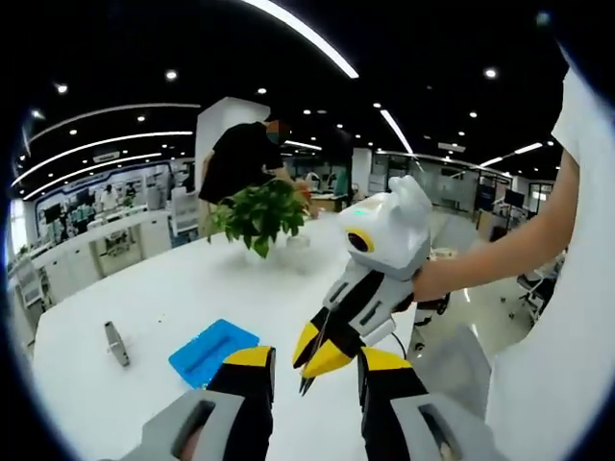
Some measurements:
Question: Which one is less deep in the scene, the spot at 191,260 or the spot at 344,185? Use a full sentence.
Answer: Between the spot at 191,260 and the spot at 344,185, the one more in the foreground is the spot at 191,260.

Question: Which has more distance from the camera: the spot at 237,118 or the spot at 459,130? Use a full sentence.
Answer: Measured from the camera, the farther of the spot at 459,130 and the spot at 237,118 is the spot at 459,130.

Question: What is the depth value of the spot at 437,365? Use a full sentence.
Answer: The camera's distance to the spot at 437,365 comes out to 27.1 cm.

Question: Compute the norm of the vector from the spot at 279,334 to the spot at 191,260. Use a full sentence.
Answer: As the crow flies, the spot at 279,334 to the spot at 191,260 is 60.5 cm.

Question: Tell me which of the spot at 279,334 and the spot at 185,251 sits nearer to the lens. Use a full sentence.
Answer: Between the spot at 185,251 and the spot at 279,334, the nearer to the camera turns out to be the spot at 279,334.

